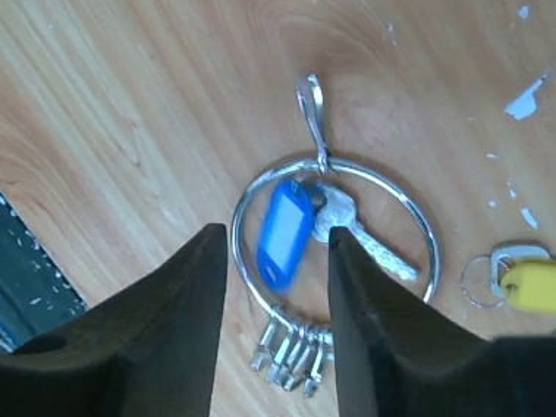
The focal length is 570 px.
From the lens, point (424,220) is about 20.6 centimeters away.
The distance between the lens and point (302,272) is 23.9 centimeters.
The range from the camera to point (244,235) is 23.9 centimeters.
